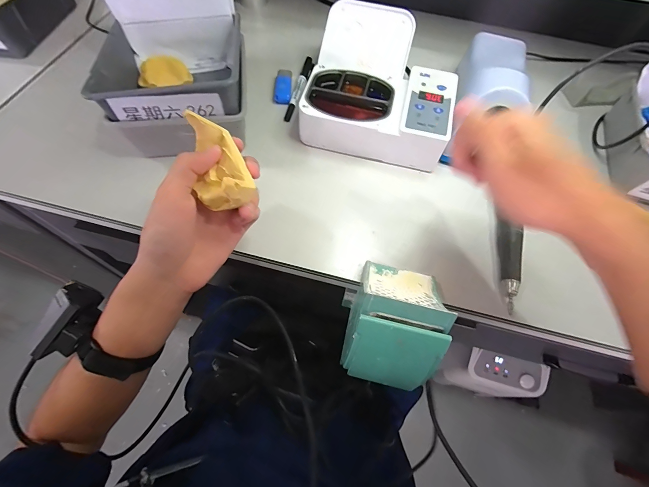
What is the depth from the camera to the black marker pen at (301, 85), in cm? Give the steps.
Edge pixels: (311, 58), (284, 121)
Physical size across the line of sight ≈ 10.4 cm
Size in the image = √((311 − 284)² + (121 − 58)²) = 69 px
Focal length ≈ 300 px
Depth = focal length × physical size ÷ size in the image = 300 × 10.4 ÷ 69 = 45.2 cm
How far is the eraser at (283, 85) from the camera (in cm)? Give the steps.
Edge pixels: (285, 69), (280, 104)
Physical size across the line of sight ≈ 5.2 cm
Size in the image = √((285 − 280)² + (104 − 69)²) = 35 px
Depth = focal length × physical size ÷ size in the image = 300 × 5.2 ÷ 35 = 44.6 cm
